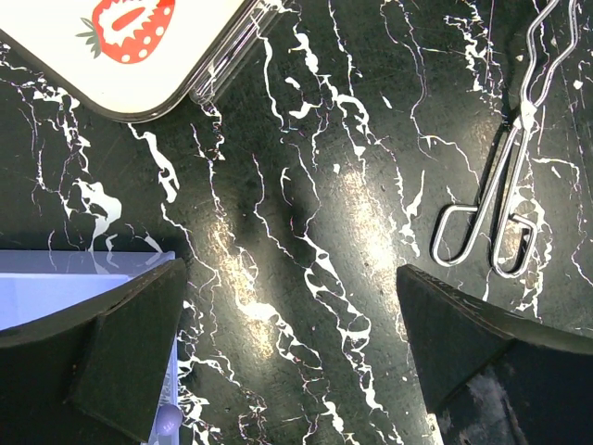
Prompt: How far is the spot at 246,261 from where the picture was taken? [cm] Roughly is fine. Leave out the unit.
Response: 27

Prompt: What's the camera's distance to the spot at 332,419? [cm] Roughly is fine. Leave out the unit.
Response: 29

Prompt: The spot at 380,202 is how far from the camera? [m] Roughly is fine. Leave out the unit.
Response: 0.27

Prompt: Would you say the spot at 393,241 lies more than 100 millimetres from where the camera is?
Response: yes

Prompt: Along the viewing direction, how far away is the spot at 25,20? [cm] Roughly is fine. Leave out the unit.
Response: 23

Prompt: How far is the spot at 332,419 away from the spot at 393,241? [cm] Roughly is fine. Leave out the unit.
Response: 15

